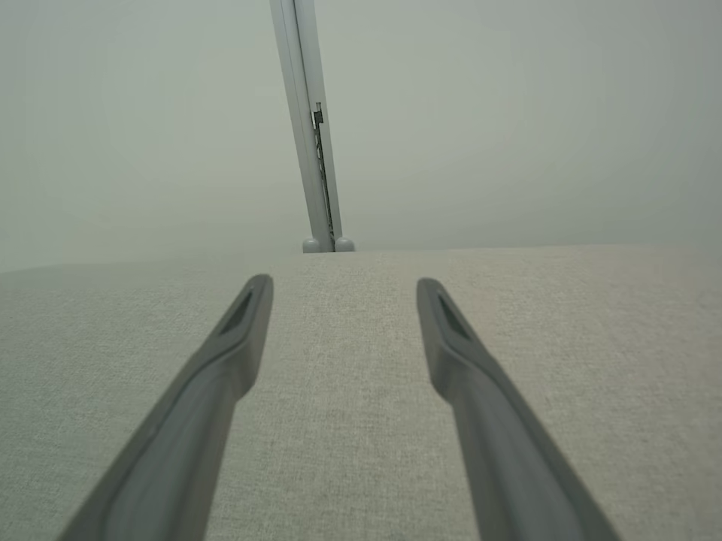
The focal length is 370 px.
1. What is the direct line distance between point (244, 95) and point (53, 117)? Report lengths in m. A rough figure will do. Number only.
0.42
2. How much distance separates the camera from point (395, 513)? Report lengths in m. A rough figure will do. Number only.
0.18
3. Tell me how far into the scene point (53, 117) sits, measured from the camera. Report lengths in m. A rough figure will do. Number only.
0.68
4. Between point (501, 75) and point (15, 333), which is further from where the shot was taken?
point (501, 75)
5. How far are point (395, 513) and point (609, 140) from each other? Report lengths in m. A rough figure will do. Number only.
0.63
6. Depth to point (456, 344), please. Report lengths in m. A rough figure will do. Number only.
0.08
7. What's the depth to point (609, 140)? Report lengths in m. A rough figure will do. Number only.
0.58
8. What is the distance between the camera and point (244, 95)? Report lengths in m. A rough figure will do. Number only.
0.62
